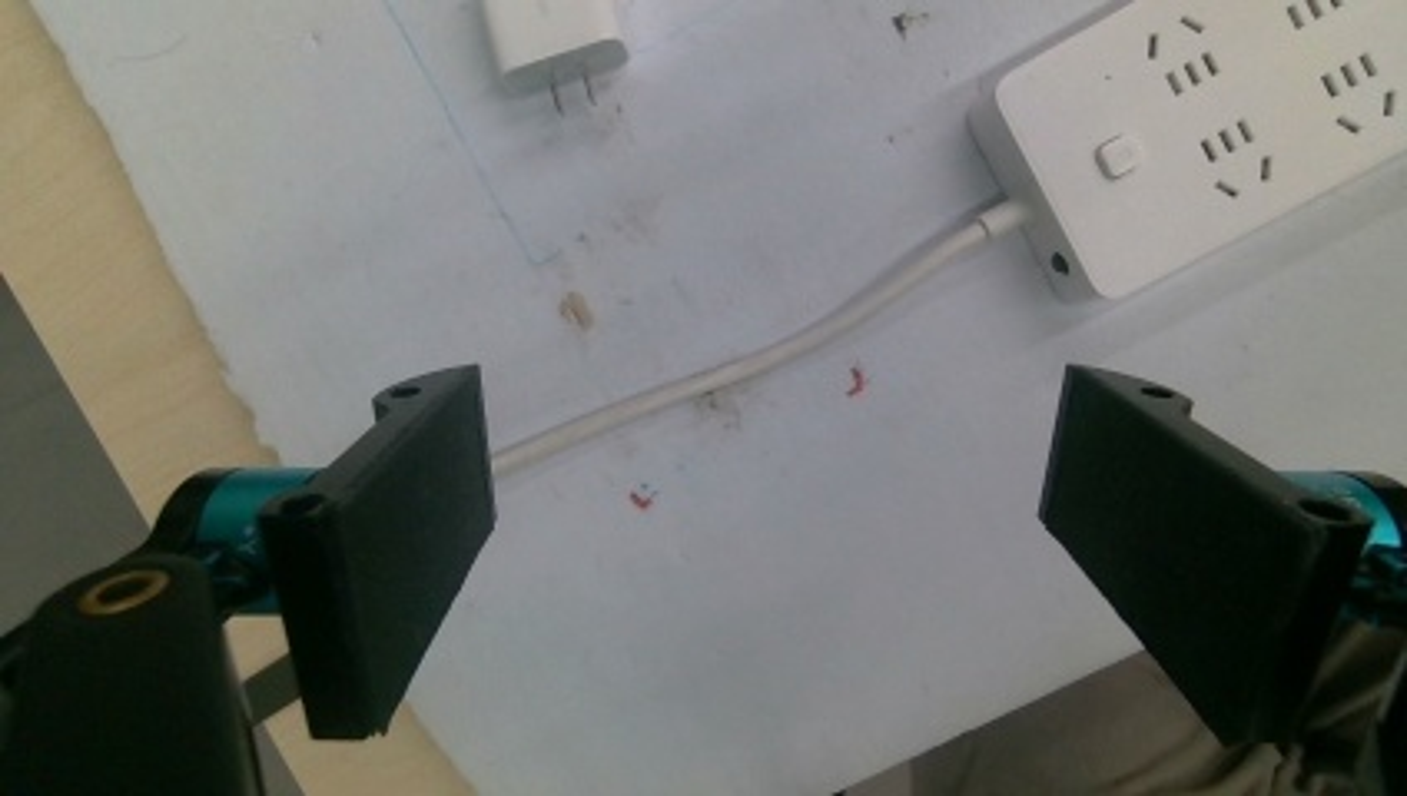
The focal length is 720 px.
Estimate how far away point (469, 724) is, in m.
0.30
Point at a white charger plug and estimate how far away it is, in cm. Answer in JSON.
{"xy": [559, 41], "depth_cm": 25.0}
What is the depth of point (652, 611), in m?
0.29
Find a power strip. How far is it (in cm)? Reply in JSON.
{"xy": [1209, 107], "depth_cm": 23.7}
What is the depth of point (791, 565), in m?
0.29
